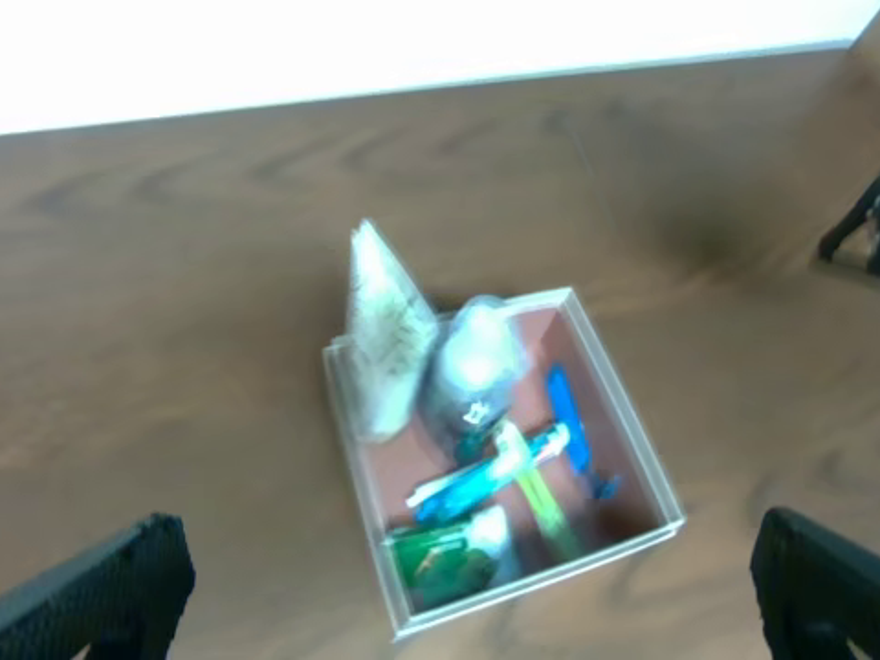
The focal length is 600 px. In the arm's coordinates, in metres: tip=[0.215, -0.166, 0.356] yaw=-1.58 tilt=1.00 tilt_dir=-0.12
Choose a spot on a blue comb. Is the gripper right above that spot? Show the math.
Blue comb: pixel (560, 395)
Where the gripper would land: (365, 652)
Gap right in the image ≈ 0.145 m
Gap up in the image ≈ 0.193 m
Image right, in the arm's axes = (cos(yaw), sin(yaw)) = (cos(-1.58), sin(-1.58)) = (-0.009, -1.000)
Image up, in the arm's axes = (-sin(yaw), cos(yaw)) = (1.000, -0.009)
Move = gap right · image right + gap up · image up = 0.145 · (-0.009, -1.000) + 0.193 · (1.000, -0.009) = (0.192, -0.147) m
Target = tip + move = (0.215, -0.166) + (0.192, -0.147) = (0.407, -0.313) m
Length of the move = √(0.192² + (-0.147)²) = 0.242 m
Lined up (within 0.02 m)? 0.242 ≥ 0.02, so no
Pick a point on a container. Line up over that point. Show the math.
Container: pixel (638, 516)
Where the gripper would land: (365, 652)
Gap right in the image ≈ 0.188 m
Gap up in the image ≈ 0.089 m
Image right, in the arm's axes = (cos(yaw), sin(yaw)) = (cos(-1.58), sin(-1.58)) = (-0.009, -1.000)
Image up, in the arm's axes = (-sin(yaw), cos(yaw)) = (1.000, -0.009)
Move = gap right · image right + gap up · image up = 0.188 · (-0.009, -1.000) + 0.089 · (1.000, -0.009) = (0.087, -0.189) m
Target = tip + move = (0.215, -0.166) + (0.087, -0.189) = (0.302, -0.355) m
Length of the move = √(0.087² + (-0.189)²) = 0.208 m
Lined up before the move (within 0.02 m)? 0.208 ≥ 0.02, so no
